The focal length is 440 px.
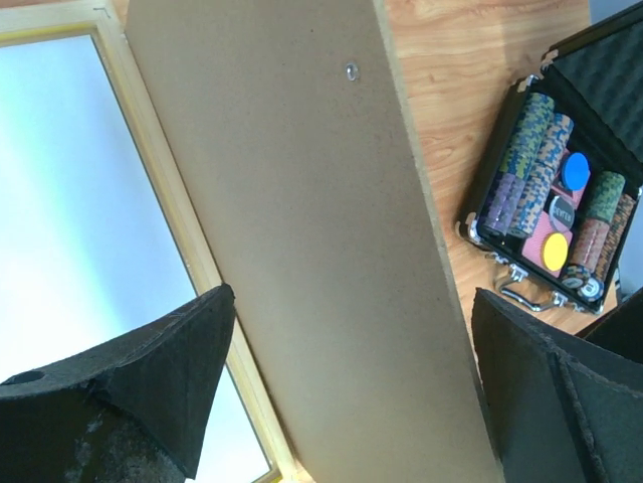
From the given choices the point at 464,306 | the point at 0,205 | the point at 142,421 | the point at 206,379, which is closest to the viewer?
the point at 142,421

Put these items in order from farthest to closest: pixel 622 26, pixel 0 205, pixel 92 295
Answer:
1. pixel 622 26
2. pixel 92 295
3. pixel 0 205

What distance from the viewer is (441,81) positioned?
468 mm

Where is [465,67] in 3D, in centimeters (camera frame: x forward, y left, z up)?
(48.2, -16.4, 19.7)

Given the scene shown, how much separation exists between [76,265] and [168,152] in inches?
4.24

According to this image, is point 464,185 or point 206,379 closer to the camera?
point 206,379

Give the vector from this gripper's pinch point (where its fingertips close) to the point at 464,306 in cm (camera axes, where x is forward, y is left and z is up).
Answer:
(36.9, -16.5, -6.0)

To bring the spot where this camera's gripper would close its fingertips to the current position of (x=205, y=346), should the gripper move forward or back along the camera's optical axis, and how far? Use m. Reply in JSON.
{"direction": "back", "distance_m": 0.026}

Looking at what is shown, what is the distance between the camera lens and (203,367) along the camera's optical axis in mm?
122

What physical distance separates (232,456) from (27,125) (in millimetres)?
317

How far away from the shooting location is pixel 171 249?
363 millimetres

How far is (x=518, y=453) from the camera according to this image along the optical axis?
103 millimetres

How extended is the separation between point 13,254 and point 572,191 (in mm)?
608

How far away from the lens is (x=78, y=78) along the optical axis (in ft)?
1.056

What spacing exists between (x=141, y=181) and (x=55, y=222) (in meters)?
0.065

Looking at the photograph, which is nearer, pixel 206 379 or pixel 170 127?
pixel 206 379

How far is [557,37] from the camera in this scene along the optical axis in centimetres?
54.5

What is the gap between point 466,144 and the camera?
494mm

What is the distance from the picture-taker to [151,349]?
0.304ft

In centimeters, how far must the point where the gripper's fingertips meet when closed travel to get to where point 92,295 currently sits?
26.7

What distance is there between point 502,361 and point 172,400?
85 mm

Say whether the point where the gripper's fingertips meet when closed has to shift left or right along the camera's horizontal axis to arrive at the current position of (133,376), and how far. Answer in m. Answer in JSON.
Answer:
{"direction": "left", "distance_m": 0.046}

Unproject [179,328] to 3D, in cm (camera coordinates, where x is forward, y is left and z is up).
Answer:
(10.6, 3.4, -2.1)

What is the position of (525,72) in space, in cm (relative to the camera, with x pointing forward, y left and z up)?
(52.6, -25.7, 21.2)

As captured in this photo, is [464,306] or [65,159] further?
[464,306]

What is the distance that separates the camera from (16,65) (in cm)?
30.6
